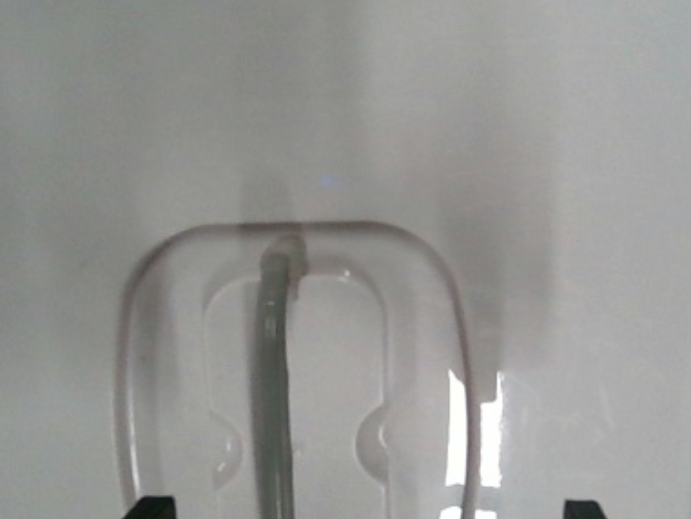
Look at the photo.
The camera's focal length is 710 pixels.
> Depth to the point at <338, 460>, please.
19.4 cm
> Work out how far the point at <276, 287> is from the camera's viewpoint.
18.2 cm
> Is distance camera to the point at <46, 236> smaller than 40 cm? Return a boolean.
true
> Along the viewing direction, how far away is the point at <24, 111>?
18.0 cm
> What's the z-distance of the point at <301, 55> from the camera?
17.5 cm
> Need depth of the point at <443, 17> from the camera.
17.3 cm
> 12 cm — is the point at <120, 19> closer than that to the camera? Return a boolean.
false
